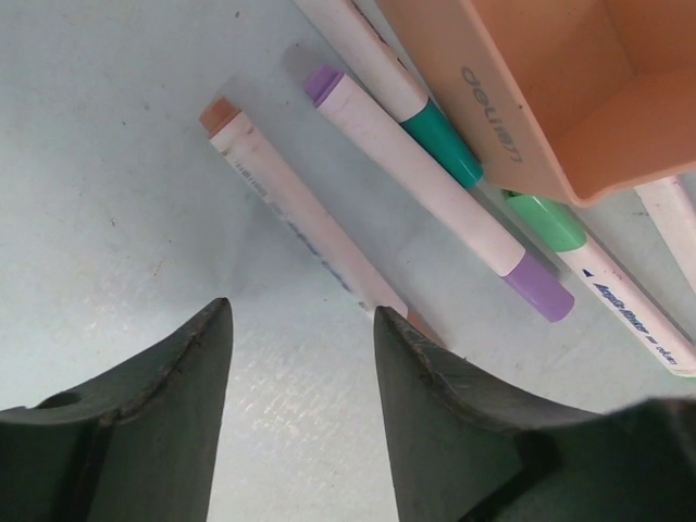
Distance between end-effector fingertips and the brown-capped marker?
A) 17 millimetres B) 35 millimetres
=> B
